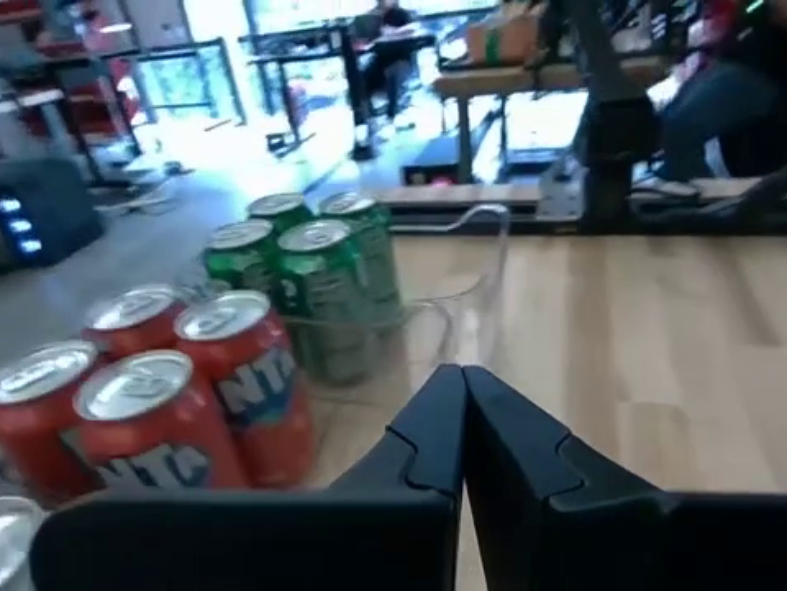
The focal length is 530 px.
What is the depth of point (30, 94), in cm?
360.8
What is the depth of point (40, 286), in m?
3.158
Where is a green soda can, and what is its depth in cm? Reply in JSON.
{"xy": [238, 256], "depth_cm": 40.0}
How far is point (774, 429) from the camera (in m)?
0.352
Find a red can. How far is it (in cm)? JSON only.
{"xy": [232, 330], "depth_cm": 30.3}
